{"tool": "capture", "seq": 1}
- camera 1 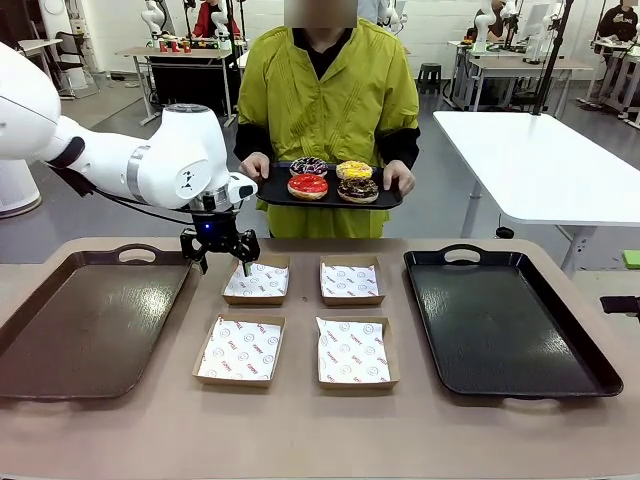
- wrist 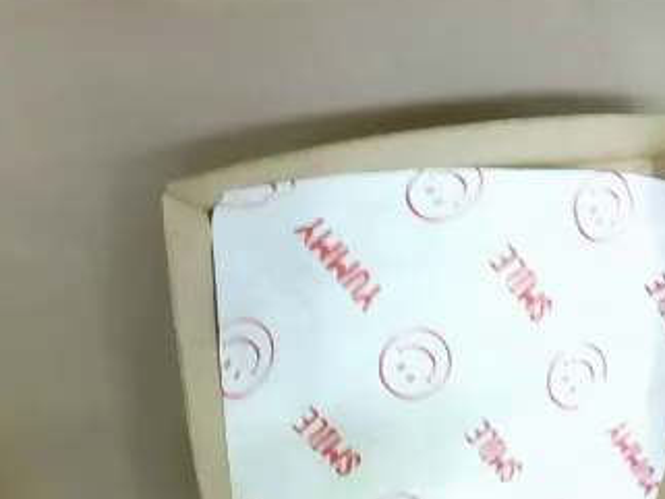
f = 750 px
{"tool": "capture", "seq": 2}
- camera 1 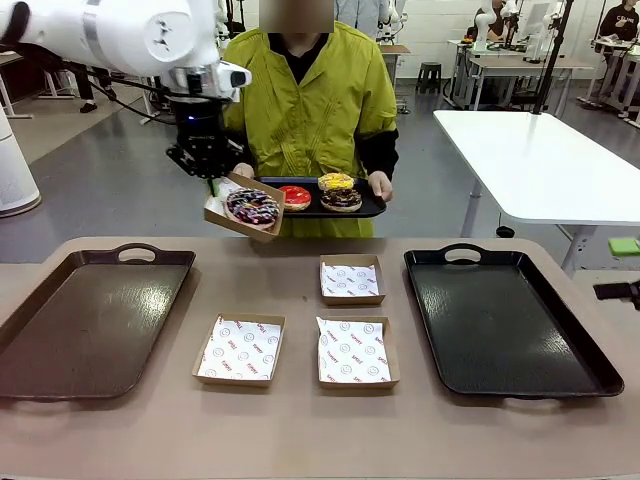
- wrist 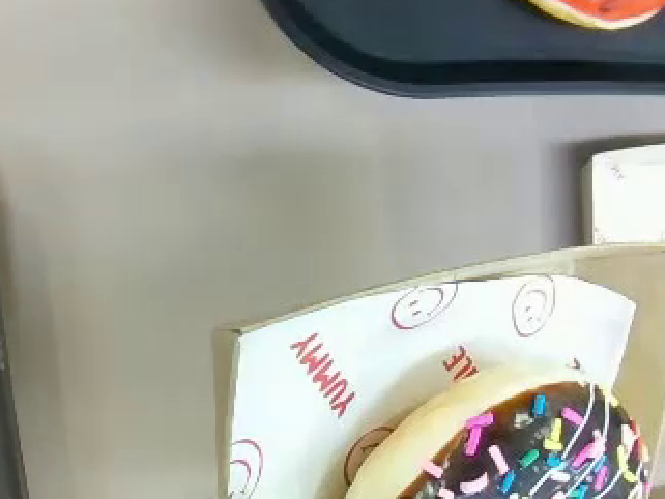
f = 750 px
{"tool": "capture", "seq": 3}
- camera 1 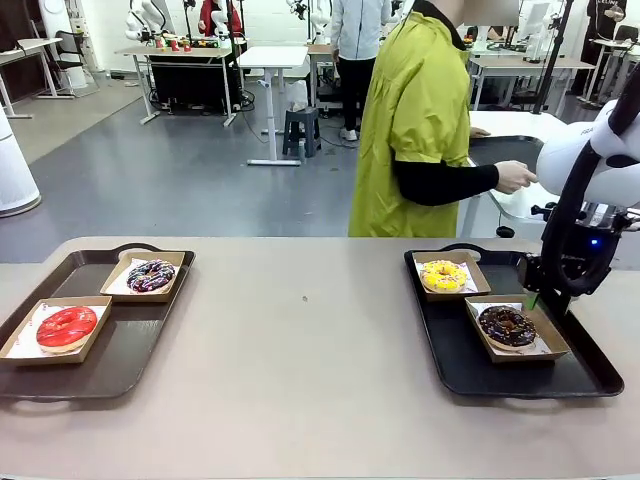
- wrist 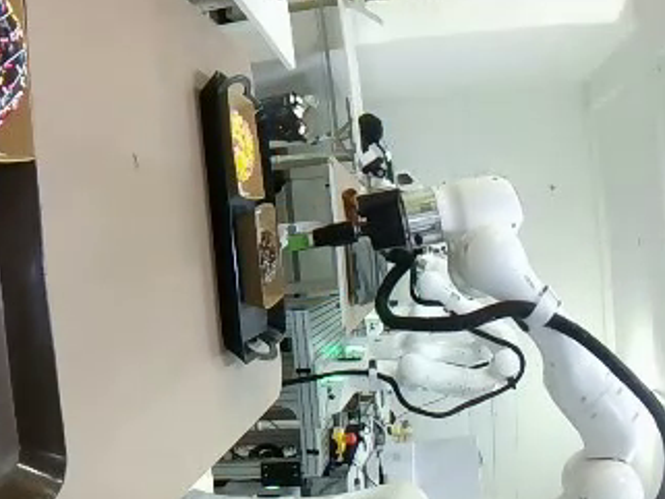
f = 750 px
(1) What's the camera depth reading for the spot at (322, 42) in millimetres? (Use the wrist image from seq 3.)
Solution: around 4087 mm
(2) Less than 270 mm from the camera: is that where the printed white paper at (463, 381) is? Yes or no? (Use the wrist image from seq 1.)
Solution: yes
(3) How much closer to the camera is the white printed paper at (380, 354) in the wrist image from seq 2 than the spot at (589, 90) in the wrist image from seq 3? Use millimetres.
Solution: 4679 mm
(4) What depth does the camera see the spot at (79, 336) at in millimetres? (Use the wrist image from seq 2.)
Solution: around 355 mm
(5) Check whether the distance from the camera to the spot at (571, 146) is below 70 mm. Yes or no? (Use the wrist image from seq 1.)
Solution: no
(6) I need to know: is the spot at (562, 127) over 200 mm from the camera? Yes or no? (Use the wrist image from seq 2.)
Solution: yes
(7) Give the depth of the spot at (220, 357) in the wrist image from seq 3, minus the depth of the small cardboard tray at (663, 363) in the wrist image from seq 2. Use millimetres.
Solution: 736 mm
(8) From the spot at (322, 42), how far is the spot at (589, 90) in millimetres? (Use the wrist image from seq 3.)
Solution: around 1934 mm
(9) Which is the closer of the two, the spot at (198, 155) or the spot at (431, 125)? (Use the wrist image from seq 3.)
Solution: the spot at (198, 155)
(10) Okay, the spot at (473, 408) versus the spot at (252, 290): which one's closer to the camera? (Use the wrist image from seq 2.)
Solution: the spot at (473, 408)
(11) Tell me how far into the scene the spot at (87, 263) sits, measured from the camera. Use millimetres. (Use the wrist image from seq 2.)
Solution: around 351 mm
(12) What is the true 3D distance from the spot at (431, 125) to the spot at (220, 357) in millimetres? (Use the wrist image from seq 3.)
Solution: around 4223 mm
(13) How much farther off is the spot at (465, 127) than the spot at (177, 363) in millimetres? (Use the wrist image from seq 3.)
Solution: around 4154 mm
